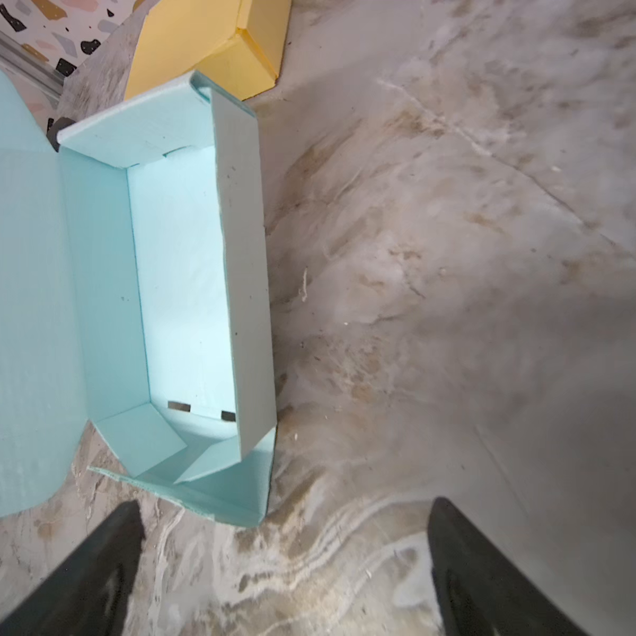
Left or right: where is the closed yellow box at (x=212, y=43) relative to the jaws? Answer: left
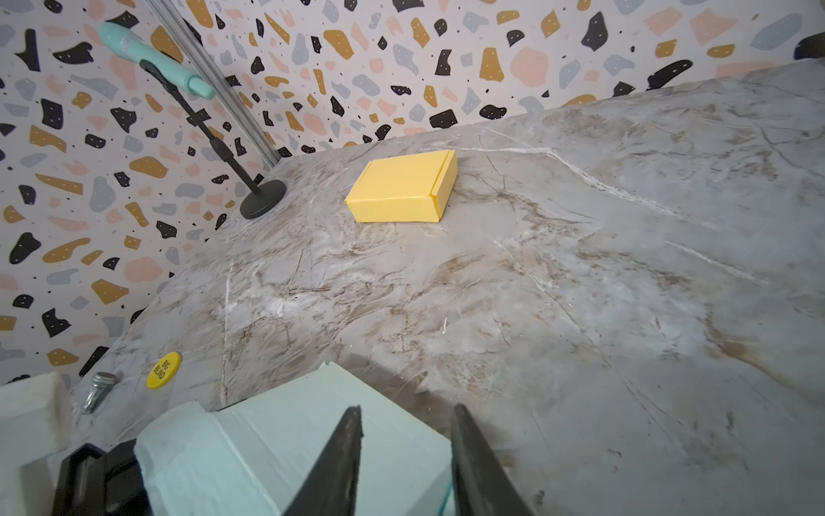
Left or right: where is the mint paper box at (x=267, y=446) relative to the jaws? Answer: left
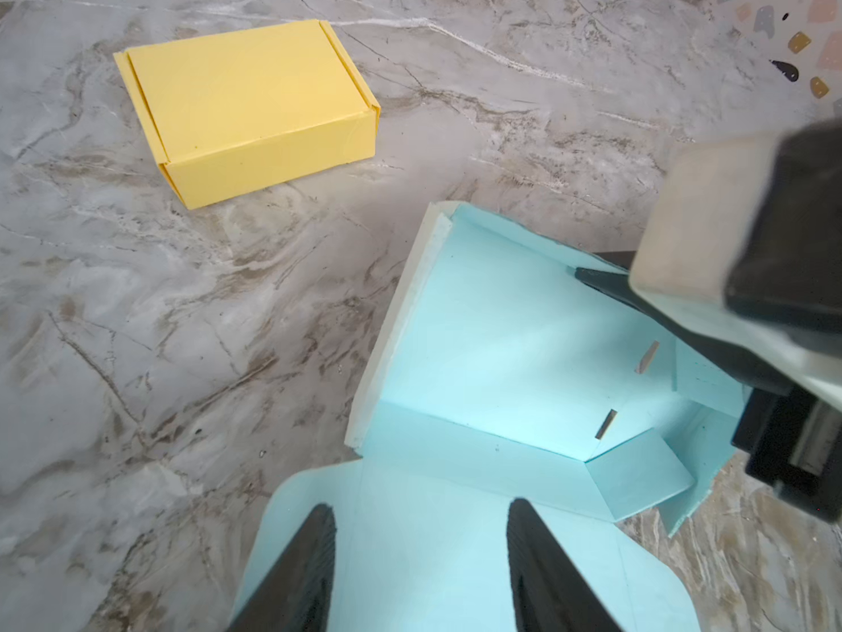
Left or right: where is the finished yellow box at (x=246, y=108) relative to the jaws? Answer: left
